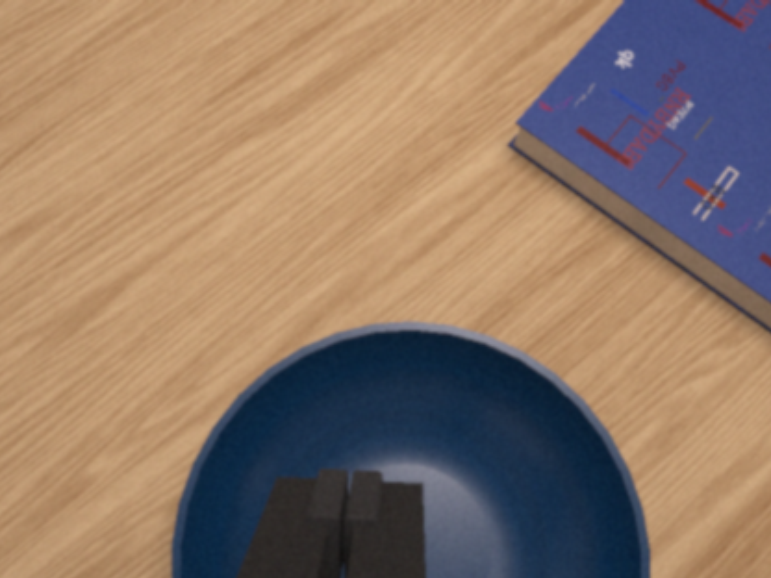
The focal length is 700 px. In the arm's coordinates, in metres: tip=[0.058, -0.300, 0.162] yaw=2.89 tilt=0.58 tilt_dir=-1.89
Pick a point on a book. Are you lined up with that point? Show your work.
Book: pixel (721, 154)
Where the gripper would land: (355, 525)
Offset right in the picture ≈ 0.144 m
Offset up in the picture ≈ 0.157 m
Picture right, in the arm's axes = (cos(yaw), sin(yaw)) = (cos(2.89), sin(2.89)) = (-0.969, 0.249)
Picture up, in the arm's axes = (-sin(yaw), cos(yaw)) = (-0.249, -0.969)
Move = offset right × picture right + offset up × picture up = 0.144 × (-0.969, 0.249) + 0.157 × (-0.249, -0.969) = (-0.179, -0.116) m
Goal = tip + move = (0.058, -0.300) + (-0.179, -0.116) = (-0.121, -0.416) m
Distance to move = √((-0.179)² + (-0.116)²) = 0.213 m
Lined up (within 0.02 m)? 0.213 ≥ 0.02, so no
